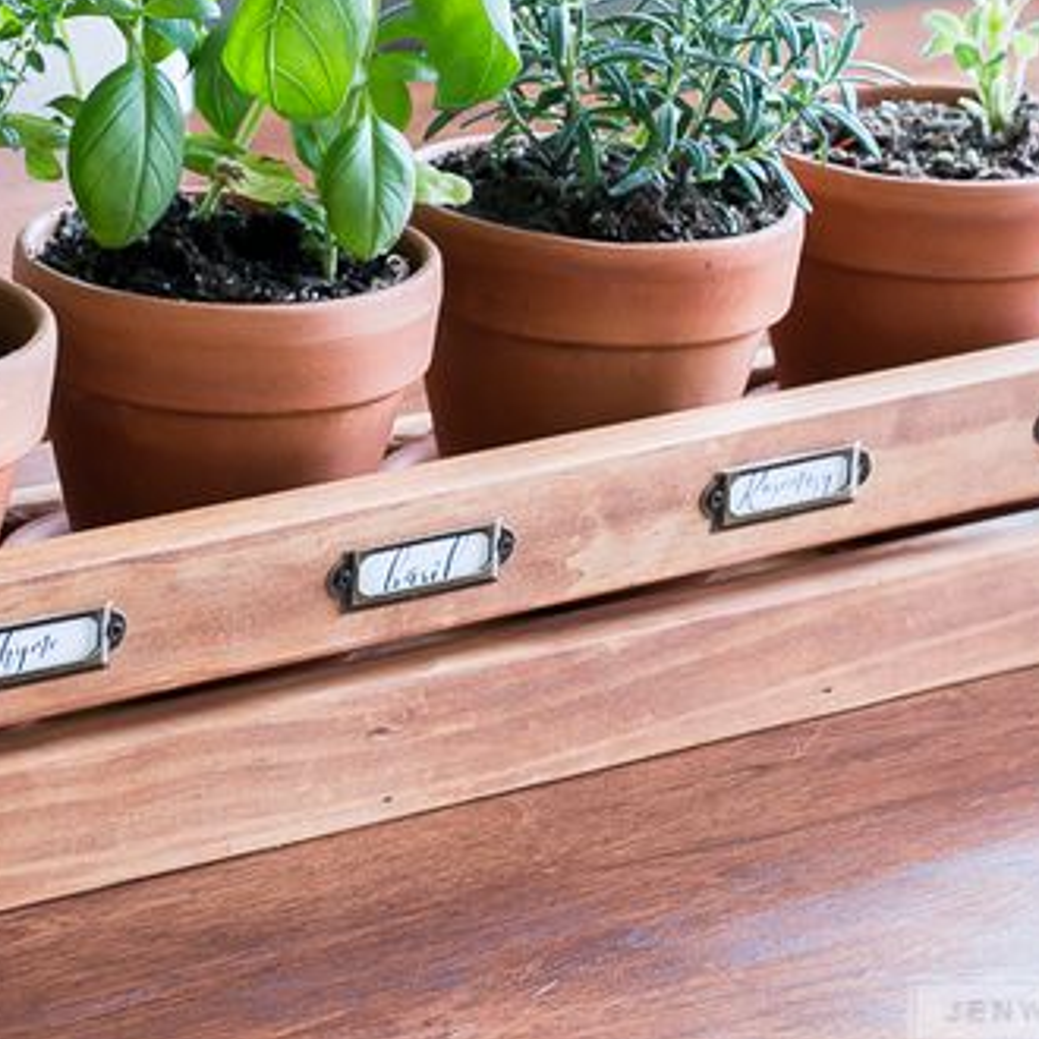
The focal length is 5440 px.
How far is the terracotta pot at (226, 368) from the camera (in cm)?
132.5
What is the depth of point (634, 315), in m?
1.39
